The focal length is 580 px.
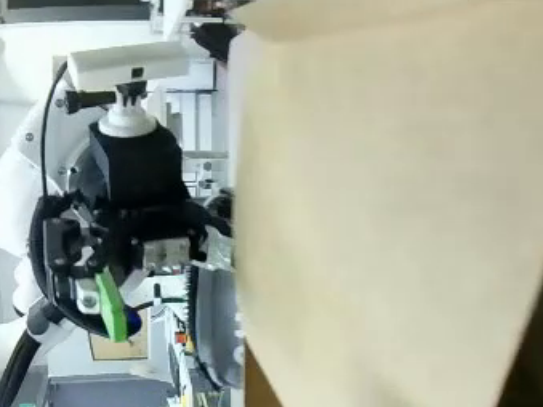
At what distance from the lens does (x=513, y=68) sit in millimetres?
128

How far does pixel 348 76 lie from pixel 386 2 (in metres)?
0.037

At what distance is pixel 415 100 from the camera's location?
166 millimetres

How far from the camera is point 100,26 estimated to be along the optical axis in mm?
5592

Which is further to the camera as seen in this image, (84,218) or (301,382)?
(84,218)

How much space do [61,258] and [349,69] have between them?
214 mm

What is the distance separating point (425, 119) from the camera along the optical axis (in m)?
0.160

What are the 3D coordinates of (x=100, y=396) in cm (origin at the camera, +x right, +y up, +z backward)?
(-171.6, -190.7, -536.6)

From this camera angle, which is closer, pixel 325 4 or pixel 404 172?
pixel 404 172

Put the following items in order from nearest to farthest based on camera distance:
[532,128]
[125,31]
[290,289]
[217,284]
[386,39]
[532,128]
[386,39]
[290,289]
[217,284]
[125,31]

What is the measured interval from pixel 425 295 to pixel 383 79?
0.243 ft

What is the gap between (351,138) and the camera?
0.676 feet

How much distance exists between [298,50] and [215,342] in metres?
0.388

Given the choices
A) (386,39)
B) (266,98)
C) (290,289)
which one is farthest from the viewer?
(266,98)

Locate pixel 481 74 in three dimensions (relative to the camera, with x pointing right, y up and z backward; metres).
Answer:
(0.053, 0.033, -0.139)

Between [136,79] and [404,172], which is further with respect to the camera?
[136,79]

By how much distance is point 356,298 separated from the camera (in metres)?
0.194

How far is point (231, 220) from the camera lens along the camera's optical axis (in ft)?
1.283

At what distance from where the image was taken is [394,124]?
177 millimetres

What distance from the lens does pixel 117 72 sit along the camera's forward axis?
1.163 feet

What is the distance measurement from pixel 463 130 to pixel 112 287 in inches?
8.65

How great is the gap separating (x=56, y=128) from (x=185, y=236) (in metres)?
0.130

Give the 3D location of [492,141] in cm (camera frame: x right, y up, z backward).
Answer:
(5.3, 1.6, -13.3)
